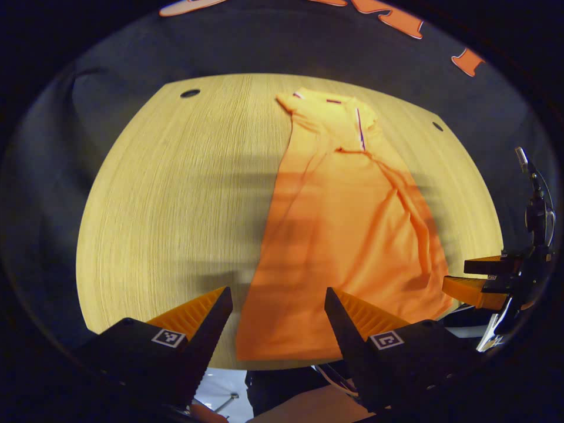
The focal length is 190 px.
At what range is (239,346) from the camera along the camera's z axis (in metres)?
0.174

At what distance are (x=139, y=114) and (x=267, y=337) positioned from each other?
0.662 metres

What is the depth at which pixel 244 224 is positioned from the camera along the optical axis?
0.249 metres

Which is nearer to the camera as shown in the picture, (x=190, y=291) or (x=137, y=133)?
(x=190, y=291)

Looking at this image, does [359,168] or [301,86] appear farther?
[301,86]

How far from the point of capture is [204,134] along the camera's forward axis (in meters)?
0.321

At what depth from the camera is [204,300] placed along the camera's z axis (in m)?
0.115

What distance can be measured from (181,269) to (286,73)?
0.673 m

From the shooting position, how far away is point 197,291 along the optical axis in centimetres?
20.5

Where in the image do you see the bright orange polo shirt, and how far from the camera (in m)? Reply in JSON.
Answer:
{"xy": [343, 235], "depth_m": 0.247}

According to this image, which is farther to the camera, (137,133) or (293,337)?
(137,133)

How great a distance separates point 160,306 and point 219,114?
0.433 metres

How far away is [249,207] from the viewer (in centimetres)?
26.0

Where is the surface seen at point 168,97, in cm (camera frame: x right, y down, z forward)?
(-34.4, -40.2, 39.2)

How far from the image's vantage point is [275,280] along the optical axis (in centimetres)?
21.7

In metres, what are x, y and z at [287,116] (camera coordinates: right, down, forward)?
(0.013, -0.233, 0.357)

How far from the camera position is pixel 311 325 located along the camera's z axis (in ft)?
0.633

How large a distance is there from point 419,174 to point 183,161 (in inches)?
18.37
